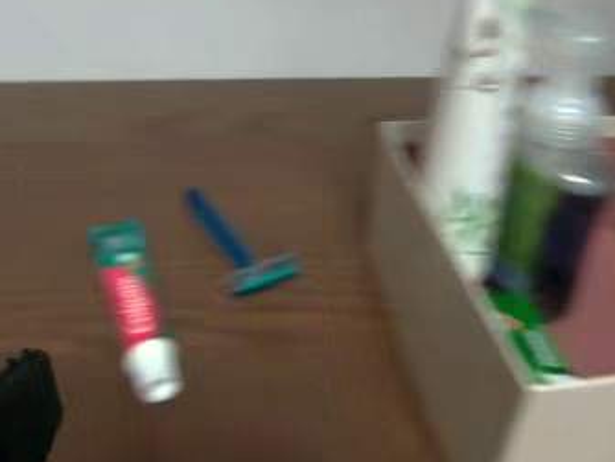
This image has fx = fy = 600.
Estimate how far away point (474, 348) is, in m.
0.232
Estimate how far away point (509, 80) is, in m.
0.273
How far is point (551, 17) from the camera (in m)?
0.297
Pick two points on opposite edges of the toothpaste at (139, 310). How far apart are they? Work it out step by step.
Real size ~ 2.3 cm
Edges: (114, 317), (158, 306)
Apparent size = sqrt((158 - 114)**2 + (317 - 306)**2) = 45 px
